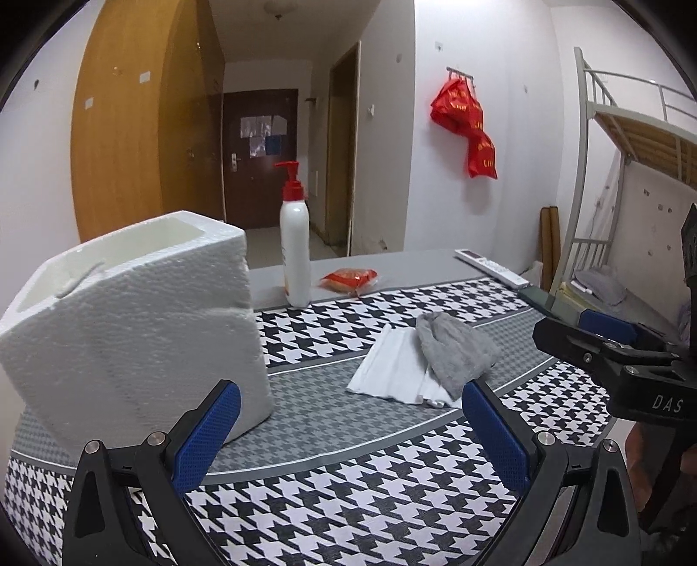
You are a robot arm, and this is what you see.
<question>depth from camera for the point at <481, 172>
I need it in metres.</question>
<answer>about 1.293 m</answer>
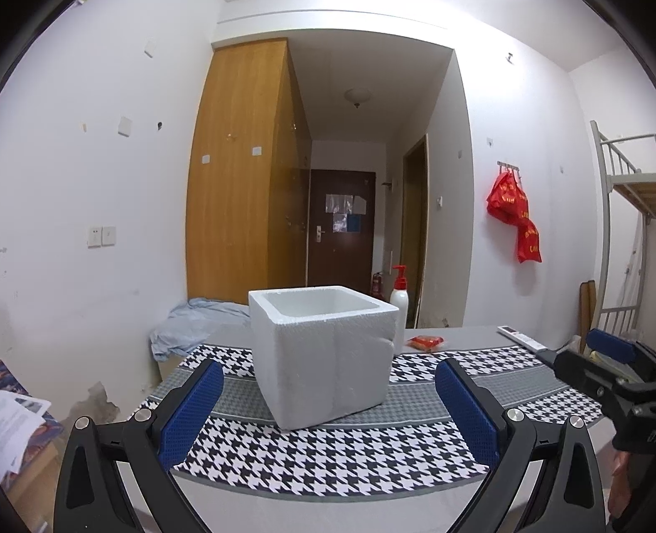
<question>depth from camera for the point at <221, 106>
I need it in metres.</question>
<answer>about 1.425 m</answer>
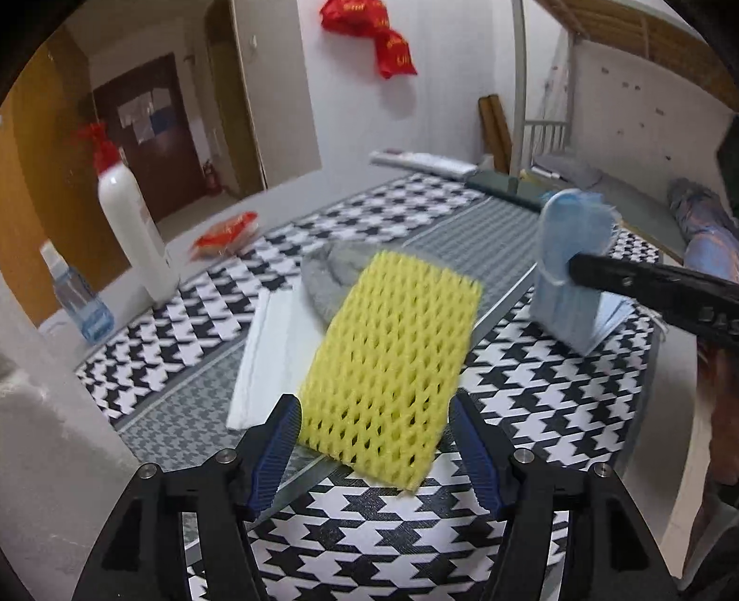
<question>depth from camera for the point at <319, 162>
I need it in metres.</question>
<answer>about 1.250 m</answer>
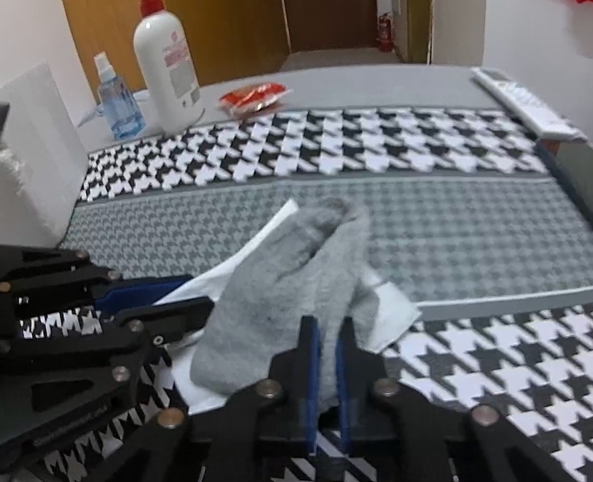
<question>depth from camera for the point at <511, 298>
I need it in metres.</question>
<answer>about 0.140 m</answer>
